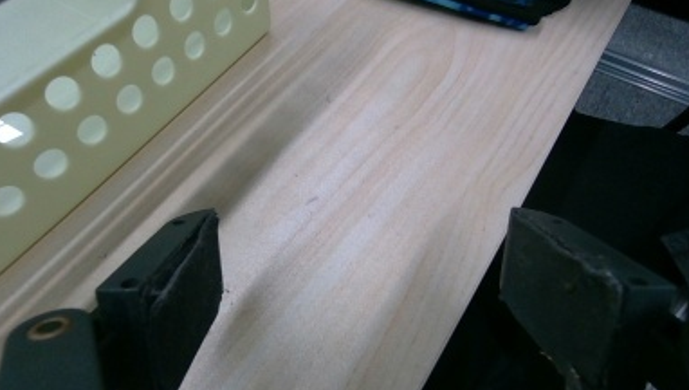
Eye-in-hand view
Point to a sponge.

not found

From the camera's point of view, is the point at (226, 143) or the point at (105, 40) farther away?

the point at (226, 143)

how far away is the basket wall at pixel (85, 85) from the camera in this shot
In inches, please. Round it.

approximately 4 in

